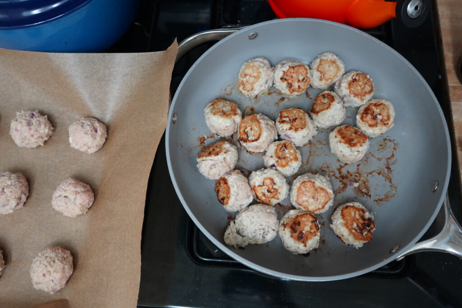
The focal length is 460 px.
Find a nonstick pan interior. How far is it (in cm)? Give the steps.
Position in the image: (378, 173)
Endpoints: (179, 88), (441, 199)
Apparent size = sqrt((441 - 179)^2 + (199 - 88)^2) = 285 px
Physical size: about 30.5 cm
Depth = focal length * physical size / apparent size = 460 * 30.5 / 285 = 49.2 cm
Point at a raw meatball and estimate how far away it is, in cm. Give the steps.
Position in the image: (252, 226)
Endpoints: (224, 240), (276, 214)
Apparent size = sqrt((276 - 224)^2 + (240 - 214)^2) = 58 px
Physical size: about 5.9 cm
Depth = focal length * physical size / apparent size = 460 * 5.9 / 58 = 46.8 cm
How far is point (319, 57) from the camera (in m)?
0.518
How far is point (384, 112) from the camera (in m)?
0.494
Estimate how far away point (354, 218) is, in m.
0.464
